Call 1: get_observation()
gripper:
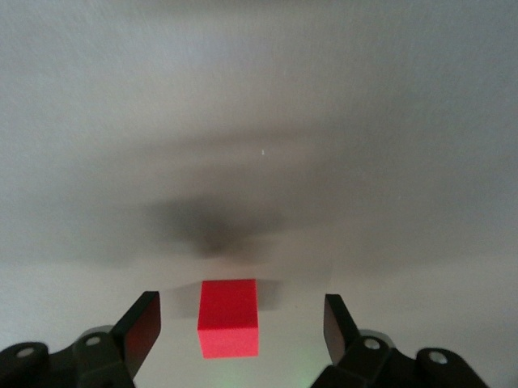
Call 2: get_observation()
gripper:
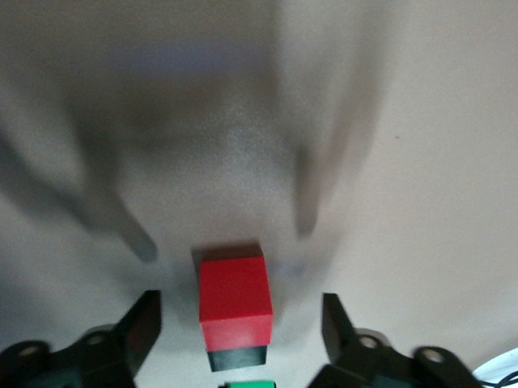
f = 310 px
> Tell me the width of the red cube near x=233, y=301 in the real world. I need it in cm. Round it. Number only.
3
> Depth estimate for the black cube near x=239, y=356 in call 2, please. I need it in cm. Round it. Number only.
16
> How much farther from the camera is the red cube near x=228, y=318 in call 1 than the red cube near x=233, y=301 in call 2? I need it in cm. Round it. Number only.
4
